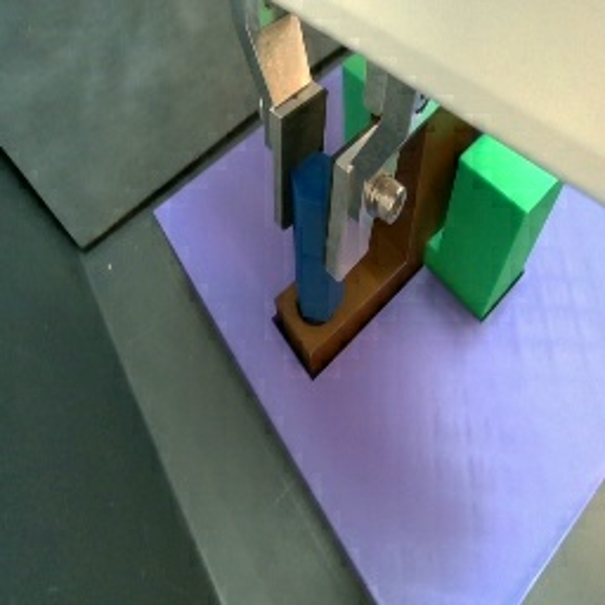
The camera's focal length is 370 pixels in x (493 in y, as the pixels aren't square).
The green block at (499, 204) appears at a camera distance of 14 cm.
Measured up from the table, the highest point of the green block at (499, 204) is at 11 cm.
